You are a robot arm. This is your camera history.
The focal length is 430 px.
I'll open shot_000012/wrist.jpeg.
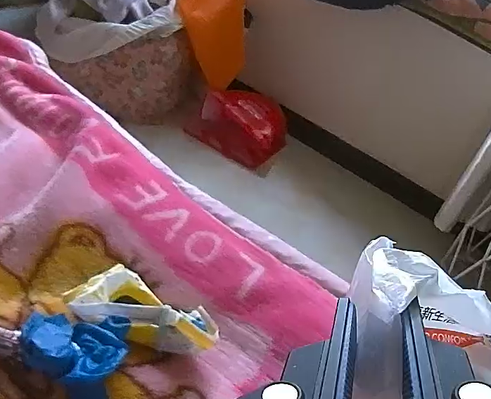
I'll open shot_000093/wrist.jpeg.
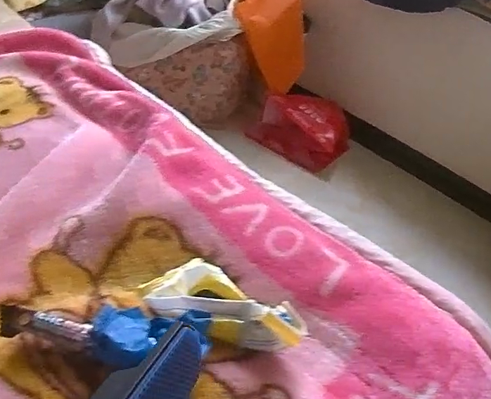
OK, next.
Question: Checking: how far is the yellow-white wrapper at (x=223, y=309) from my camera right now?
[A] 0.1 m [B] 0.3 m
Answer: B

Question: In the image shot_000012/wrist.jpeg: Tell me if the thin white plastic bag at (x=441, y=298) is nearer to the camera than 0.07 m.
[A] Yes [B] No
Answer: B

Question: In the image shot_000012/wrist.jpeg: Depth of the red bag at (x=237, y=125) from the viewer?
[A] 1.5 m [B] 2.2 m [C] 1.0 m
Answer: A

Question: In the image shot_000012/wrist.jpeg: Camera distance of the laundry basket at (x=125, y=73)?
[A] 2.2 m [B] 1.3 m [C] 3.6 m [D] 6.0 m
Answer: B

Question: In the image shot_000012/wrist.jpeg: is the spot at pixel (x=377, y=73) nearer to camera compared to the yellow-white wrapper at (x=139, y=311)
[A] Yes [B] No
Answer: B

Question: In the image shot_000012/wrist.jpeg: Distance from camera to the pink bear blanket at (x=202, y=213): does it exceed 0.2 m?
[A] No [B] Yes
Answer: B

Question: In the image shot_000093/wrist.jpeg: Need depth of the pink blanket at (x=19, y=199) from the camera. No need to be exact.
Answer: 0.3 m

